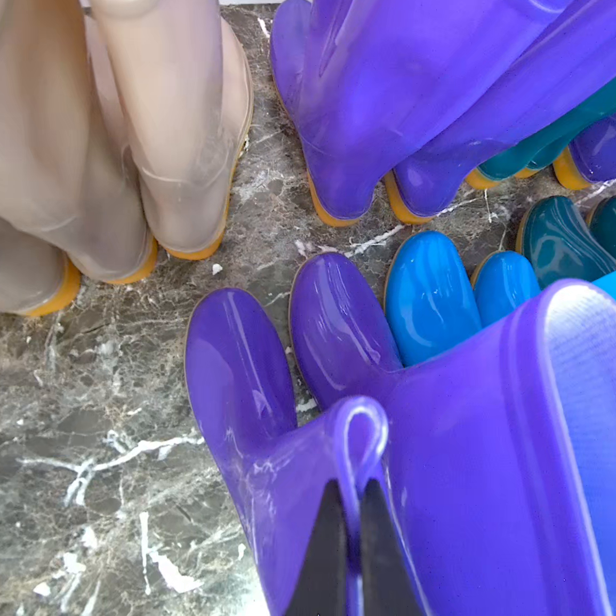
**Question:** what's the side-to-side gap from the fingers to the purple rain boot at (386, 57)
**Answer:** 20 mm to the right

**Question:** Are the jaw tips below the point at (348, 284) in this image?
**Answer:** yes

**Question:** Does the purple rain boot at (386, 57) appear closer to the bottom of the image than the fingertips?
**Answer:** no

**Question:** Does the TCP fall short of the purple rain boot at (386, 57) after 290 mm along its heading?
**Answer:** no

